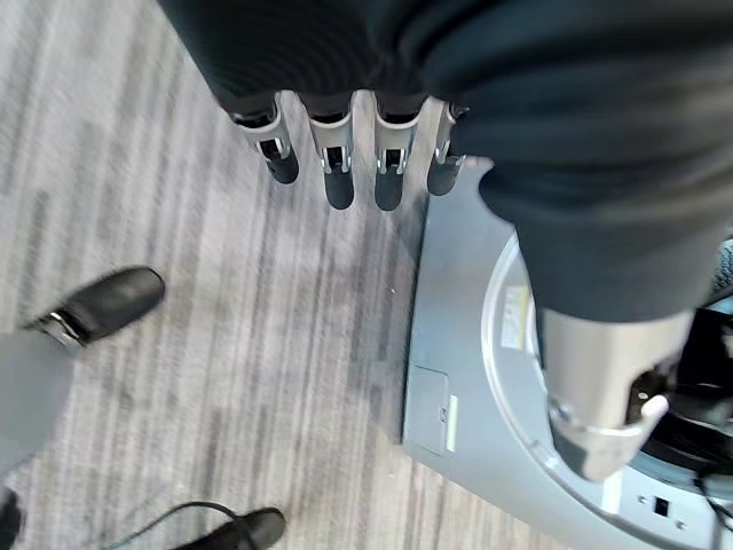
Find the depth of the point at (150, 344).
Depth: 46.3 cm.
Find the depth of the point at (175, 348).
Depth: 47.7 cm.
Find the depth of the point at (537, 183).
Depth: 6.2 cm.
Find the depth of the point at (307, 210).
Depth: 57.4 cm.
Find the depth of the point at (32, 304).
Depth: 40.3 cm.
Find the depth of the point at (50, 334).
Depth: 37.0 cm.
